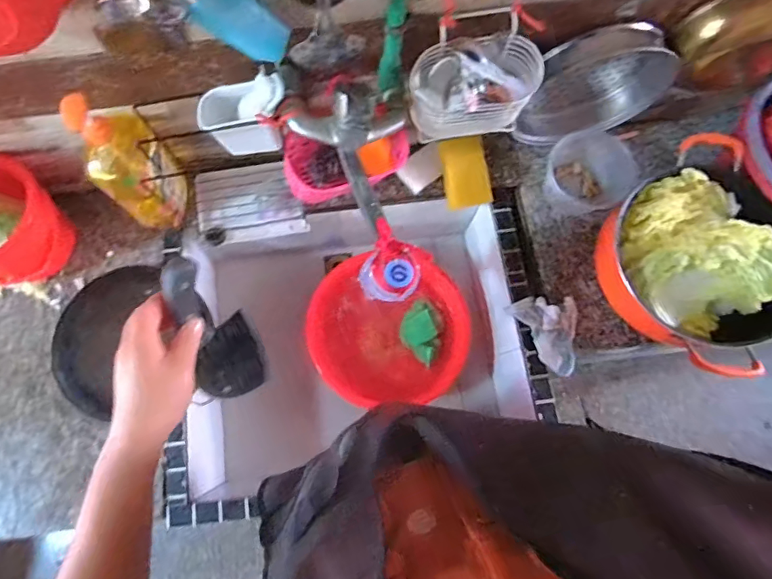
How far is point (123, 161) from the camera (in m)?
0.700
